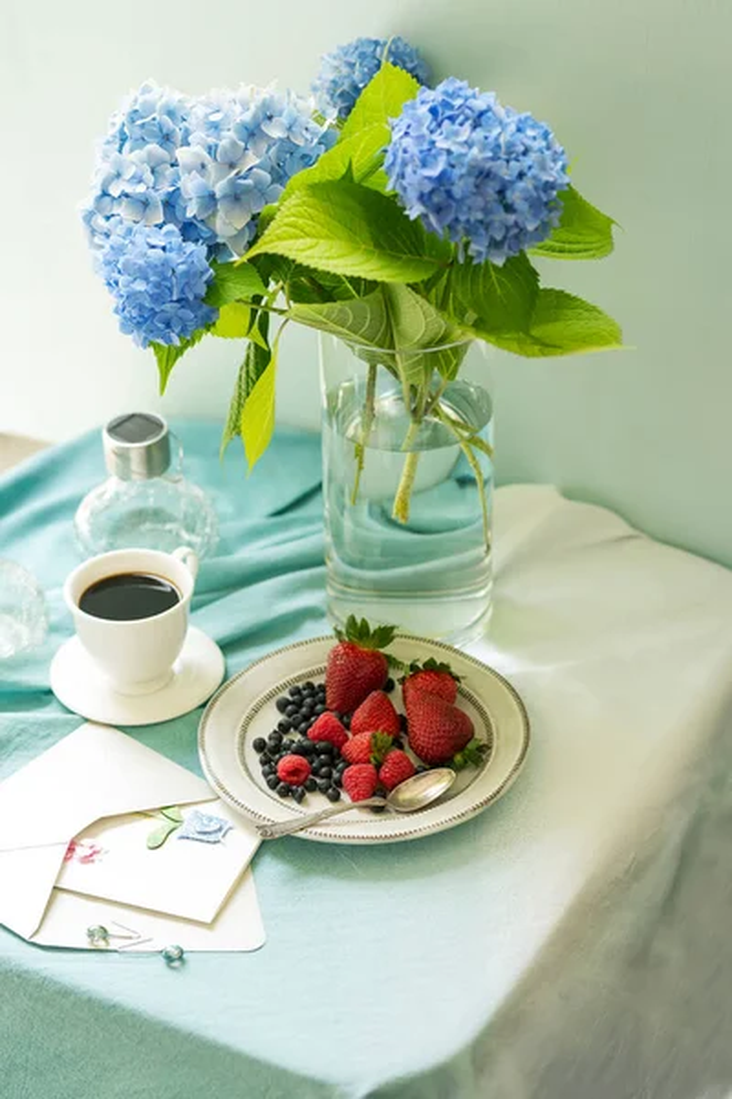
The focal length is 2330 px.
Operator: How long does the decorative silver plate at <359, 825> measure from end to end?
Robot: About 22 centimetres
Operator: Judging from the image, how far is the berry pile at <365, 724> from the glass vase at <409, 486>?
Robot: About 17 centimetres
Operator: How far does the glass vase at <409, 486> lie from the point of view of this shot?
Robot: About 159 centimetres
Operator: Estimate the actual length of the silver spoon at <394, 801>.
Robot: About 13 centimetres
